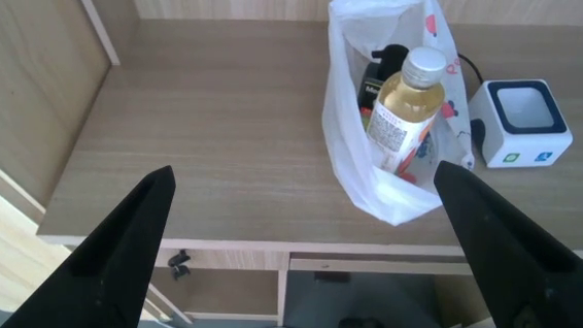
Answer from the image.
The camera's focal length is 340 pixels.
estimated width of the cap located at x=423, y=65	3.8cm
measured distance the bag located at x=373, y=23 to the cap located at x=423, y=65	23.6cm
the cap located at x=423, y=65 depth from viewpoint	32.2cm
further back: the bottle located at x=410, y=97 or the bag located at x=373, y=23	The bag
